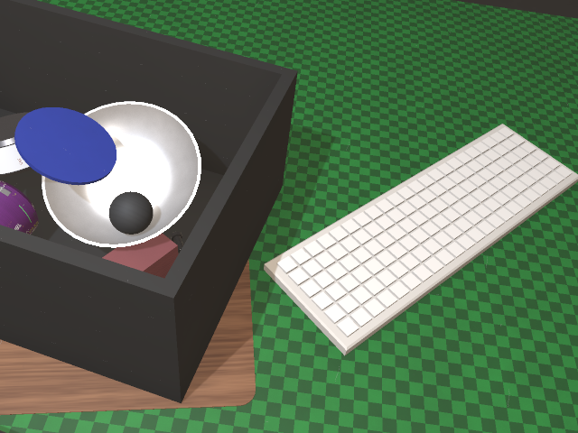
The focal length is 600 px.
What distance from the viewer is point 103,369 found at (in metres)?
0.54

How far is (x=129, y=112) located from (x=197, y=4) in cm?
44.6

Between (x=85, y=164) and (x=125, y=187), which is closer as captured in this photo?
(x=85, y=164)

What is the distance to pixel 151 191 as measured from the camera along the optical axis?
630 mm

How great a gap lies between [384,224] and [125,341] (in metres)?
0.33

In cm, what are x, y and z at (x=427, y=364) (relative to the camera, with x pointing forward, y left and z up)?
(59.6, -13.8, -14.8)

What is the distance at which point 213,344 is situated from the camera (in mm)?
586

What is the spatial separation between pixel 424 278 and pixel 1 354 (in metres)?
0.43

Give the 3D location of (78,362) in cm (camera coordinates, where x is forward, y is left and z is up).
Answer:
(54.7, 19.3, -13.4)

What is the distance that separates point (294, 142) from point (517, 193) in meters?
0.29

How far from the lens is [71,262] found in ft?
1.40

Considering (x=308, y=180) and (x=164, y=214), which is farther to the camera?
(x=308, y=180)

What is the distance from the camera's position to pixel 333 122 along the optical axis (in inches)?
32.96

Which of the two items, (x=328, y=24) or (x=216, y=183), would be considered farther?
(x=328, y=24)

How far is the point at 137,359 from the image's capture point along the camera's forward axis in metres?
0.50

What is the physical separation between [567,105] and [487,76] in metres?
0.13

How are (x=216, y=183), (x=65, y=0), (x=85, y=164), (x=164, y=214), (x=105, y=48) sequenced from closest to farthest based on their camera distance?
(x=85, y=164) → (x=164, y=214) → (x=105, y=48) → (x=216, y=183) → (x=65, y=0)

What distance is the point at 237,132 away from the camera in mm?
681

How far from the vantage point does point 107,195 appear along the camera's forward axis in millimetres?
630

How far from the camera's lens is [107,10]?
969 mm

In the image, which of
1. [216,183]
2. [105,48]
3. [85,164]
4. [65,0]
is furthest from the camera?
[65,0]

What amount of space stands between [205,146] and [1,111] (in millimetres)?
285

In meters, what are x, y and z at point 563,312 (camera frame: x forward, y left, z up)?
(0.657, -0.301, -0.106)
